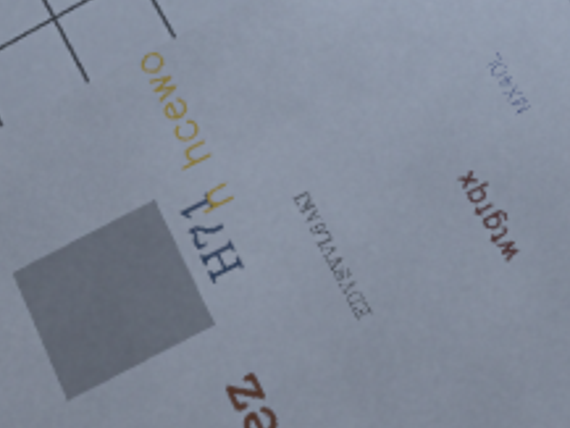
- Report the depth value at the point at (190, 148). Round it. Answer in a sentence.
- Relative to the camera, the point at (190, 148) sits at a depth of 18 cm.
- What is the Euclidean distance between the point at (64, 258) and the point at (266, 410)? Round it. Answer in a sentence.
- As the crow flies, the point at (64, 258) to the point at (266, 410) is 5 cm.
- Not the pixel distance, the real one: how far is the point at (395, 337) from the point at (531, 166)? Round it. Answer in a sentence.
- The distance from the point at (395, 337) to the point at (531, 166) is 5 cm.
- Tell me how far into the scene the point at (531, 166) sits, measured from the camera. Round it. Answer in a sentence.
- Measured from the camera, the point at (531, 166) is 17 cm away.
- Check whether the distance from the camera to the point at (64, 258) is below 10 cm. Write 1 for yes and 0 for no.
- 0
